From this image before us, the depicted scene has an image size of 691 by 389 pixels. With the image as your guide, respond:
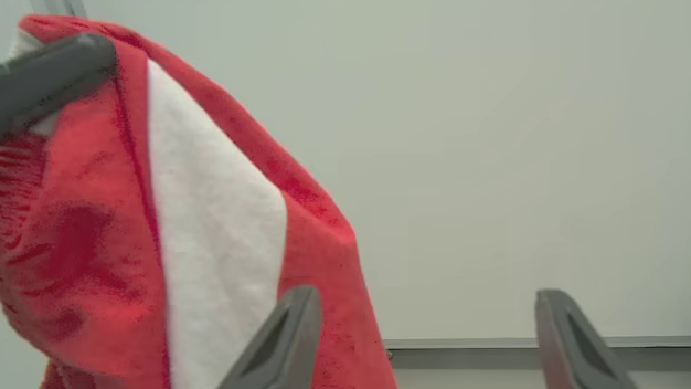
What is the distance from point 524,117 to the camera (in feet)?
2.535

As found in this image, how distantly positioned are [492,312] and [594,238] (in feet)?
0.690

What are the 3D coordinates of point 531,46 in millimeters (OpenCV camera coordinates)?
(255, -201, 743)

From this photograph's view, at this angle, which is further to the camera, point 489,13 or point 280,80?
point 280,80

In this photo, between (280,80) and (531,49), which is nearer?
(531,49)

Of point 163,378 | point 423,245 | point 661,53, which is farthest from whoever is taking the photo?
point 423,245

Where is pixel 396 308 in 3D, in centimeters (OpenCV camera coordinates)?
(9.2, 20.6, 95.2)

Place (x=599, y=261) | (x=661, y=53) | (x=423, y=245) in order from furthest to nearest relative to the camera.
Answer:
(x=423, y=245) > (x=599, y=261) > (x=661, y=53)

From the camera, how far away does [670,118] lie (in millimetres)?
699

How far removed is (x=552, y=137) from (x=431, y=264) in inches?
11.29

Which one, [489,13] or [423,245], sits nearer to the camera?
[489,13]

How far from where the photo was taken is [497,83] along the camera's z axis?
2.541 feet

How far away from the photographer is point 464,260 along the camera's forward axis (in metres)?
0.874

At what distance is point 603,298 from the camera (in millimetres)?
801

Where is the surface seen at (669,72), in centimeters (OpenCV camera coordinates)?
(42.3, -16.1, 68.4)

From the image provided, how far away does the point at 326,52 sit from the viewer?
0.857 meters

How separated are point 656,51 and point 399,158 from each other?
1.273ft

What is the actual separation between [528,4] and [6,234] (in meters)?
0.724

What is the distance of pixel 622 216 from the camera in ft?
2.483

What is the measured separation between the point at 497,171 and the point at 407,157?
0.141 m

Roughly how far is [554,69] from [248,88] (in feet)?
1.564

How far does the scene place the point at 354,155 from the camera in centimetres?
89.2

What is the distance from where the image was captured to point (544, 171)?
782 millimetres
